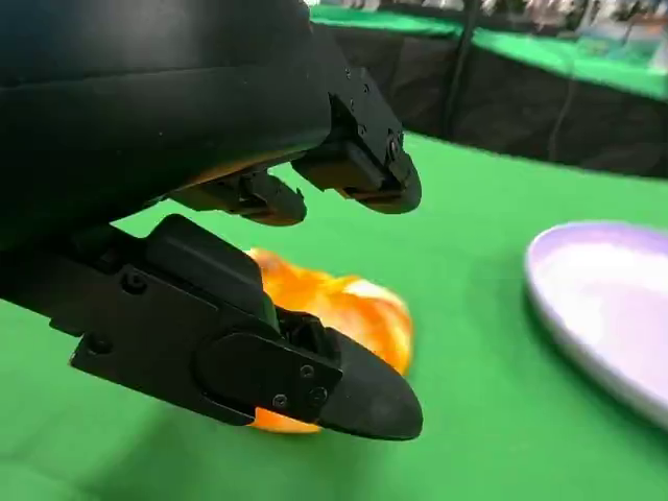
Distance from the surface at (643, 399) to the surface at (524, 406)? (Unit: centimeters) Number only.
4.9
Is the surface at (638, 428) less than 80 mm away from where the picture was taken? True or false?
false
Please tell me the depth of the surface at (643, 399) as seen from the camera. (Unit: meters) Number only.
0.177
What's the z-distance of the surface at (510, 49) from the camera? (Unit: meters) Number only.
0.852
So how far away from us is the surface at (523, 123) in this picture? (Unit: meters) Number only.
0.911
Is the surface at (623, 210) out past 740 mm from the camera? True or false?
false
